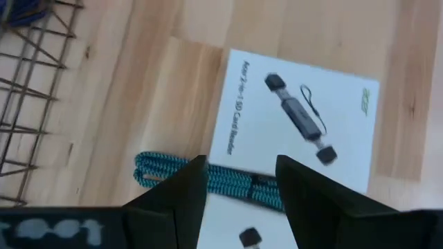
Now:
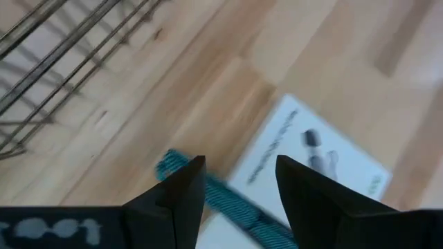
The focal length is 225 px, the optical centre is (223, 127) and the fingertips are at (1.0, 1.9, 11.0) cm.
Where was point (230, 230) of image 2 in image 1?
[227, 205]
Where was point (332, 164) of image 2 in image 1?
[307, 99]
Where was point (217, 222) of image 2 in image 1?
[213, 202]
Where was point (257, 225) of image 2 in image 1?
[254, 191]
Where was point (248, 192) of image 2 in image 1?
[233, 162]
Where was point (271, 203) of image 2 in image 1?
[260, 162]
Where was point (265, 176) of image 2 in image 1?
[242, 138]
